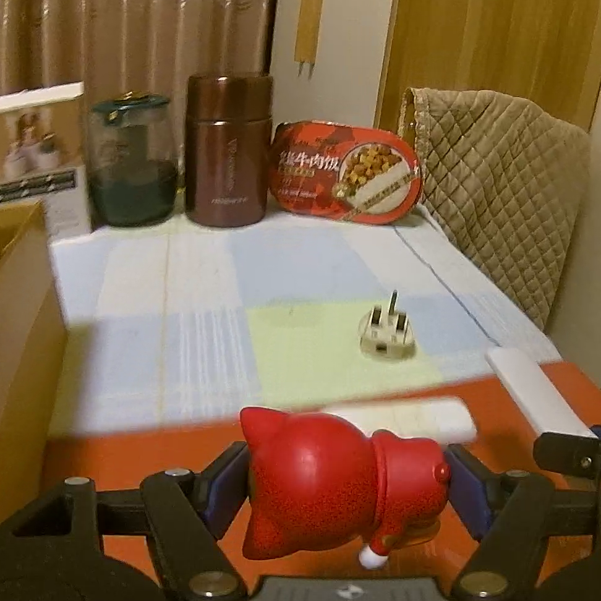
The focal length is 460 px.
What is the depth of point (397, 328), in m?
0.396
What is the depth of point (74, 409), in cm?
29.8
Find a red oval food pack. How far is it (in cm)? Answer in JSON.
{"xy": [347, 173], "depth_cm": 59.2}
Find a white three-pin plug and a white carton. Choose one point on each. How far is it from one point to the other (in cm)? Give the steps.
White three-pin plug: at (387, 337), depth ~ 39.0 cm
White carton: at (33, 151), depth ~ 41.0 cm
Difference across the image ~ 45.4 cm
Depth difference = 41.0 - 39.0 = 2.0 cm
Distance = sqrt(difference across the image**2 + depth difference**2) = sqrt(45.4**2 + 2.0**2) = 45.4 cm
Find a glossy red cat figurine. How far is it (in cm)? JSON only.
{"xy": [344, 491], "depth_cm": 12.5}
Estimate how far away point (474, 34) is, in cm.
63.1
